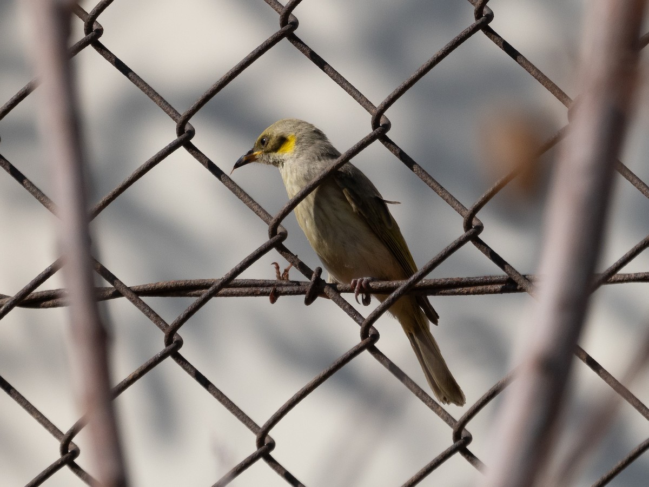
Where along the depth axis is the bird @ [353, 233], counting from the camera? In cm, please. Answer in JSON.
Answer: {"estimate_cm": 45.4}
